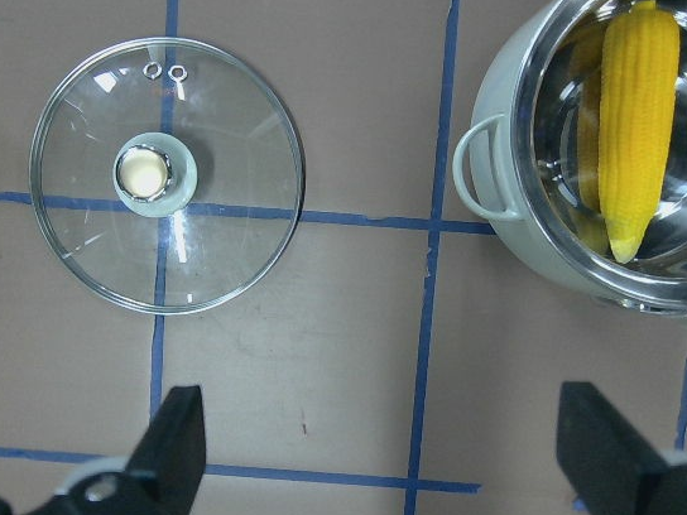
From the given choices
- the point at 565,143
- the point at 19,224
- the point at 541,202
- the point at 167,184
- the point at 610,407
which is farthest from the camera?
the point at 19,224

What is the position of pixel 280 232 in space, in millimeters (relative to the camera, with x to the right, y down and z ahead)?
(-55, -22, 519)

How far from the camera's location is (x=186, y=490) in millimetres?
128

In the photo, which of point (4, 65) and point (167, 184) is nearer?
point (167, 184)

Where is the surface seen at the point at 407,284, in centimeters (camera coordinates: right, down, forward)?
(5.6, 2.4, 52.4)

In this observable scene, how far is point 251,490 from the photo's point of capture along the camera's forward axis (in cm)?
54.3

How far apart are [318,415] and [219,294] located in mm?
142

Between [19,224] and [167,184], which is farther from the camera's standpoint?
[19,224]

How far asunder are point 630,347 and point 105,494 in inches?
20.64

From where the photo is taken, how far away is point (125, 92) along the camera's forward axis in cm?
50.8

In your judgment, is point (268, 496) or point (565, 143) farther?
point (268, 496)

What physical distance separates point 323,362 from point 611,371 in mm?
258

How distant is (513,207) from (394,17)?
212mm

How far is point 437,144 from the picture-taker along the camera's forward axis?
1.679 ft

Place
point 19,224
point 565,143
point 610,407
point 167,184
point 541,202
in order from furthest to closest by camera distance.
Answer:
1. point 19,224
2. point 565,143
3. point 167,184
4. point 541,202
5. point 610,407

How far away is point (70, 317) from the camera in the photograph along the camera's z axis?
1.730 feet

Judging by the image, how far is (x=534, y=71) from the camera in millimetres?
380

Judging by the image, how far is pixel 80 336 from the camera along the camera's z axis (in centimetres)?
52.9

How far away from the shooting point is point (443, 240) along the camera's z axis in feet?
1.705

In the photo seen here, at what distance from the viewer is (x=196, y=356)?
0.531m

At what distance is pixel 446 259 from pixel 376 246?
0.062 m

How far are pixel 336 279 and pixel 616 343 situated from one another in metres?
0.256

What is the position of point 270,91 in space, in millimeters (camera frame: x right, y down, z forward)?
(-62, -142, 503)
